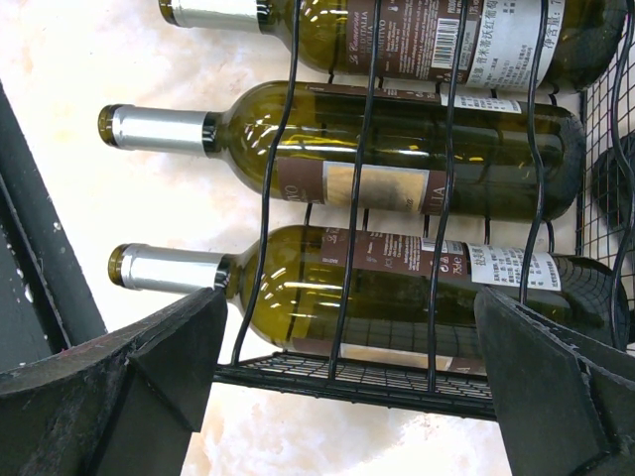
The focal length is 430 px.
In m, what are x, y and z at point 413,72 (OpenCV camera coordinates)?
(0.062, -0.107, 0.273)

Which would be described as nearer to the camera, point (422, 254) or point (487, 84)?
point (422, 254)

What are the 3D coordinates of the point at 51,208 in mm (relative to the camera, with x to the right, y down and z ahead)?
(-210, -23, 359)

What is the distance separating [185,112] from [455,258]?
18.9cm

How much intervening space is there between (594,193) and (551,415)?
0.799 ft

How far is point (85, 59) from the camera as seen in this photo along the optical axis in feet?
1.227

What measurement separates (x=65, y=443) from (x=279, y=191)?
0.199 metres

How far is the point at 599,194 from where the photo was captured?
270mm

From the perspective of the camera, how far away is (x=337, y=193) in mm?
253

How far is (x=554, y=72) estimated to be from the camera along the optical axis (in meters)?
0.252

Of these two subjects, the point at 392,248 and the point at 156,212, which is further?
the point at 156,212

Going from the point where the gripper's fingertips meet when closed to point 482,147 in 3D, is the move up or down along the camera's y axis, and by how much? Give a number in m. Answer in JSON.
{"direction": "up", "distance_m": 0.072}

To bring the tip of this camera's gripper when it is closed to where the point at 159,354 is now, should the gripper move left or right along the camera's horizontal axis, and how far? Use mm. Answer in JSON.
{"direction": "left", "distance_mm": 47}

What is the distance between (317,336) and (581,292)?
14.4 centimetres

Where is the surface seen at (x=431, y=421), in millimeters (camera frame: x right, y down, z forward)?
(77, 124, 281)

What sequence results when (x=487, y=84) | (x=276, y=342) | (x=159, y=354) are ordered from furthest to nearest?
(x=487, y=84) → (x=276, y=342) → (x=159, y=354)

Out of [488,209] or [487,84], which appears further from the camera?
[487,84]

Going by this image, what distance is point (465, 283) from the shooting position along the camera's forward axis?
0.716 feet

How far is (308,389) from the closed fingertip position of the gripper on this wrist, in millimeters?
37

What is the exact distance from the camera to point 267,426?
297mm

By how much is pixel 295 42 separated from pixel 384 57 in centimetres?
5.9

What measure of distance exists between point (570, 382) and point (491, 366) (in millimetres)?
50

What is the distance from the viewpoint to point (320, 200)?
26.3 centimetres

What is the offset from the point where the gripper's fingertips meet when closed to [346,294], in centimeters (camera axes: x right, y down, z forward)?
(0.5, 0.7, 7.0)

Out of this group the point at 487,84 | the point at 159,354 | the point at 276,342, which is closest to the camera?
the point at 159,354

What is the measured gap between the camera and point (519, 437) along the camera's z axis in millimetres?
105

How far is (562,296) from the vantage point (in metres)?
0.213
